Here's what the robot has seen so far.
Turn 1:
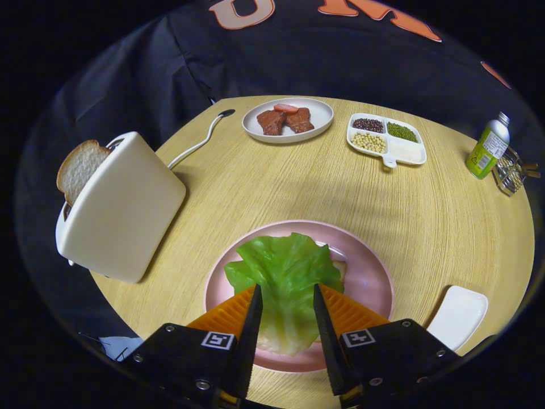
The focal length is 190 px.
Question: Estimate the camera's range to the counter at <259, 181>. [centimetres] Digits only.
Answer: 30.6

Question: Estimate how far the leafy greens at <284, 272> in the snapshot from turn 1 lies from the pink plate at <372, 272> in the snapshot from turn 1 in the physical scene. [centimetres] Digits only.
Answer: 9.9

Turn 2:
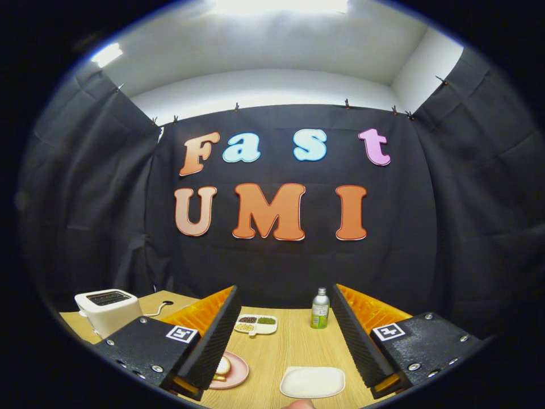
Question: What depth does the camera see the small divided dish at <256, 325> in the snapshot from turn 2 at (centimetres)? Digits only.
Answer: 54.3

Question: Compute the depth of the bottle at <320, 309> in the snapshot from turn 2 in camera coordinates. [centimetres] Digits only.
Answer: 51.1

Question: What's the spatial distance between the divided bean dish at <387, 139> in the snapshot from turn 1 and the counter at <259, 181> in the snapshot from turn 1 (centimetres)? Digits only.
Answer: 25.6

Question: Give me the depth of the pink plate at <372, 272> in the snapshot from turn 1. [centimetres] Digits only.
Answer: 16.7

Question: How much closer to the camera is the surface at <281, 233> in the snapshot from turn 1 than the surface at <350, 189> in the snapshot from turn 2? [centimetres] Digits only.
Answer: 70.9

